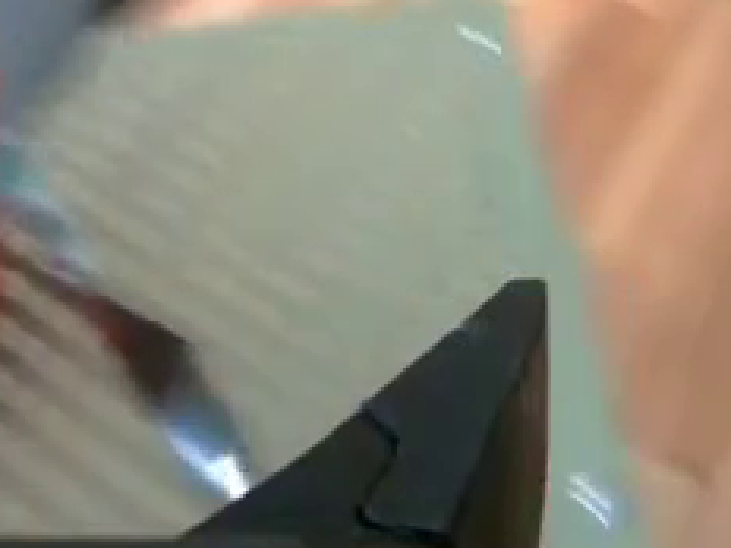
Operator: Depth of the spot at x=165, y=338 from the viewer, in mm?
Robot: roughly 304 millimeters
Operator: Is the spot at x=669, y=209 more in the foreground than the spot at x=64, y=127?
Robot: nope
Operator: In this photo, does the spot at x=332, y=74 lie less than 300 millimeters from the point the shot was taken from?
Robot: nope
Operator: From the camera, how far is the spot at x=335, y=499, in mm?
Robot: roughly 65 millimeters
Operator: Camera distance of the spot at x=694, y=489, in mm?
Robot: roughly 413 millimeters
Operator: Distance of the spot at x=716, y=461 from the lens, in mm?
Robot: roughly 418 millimeters
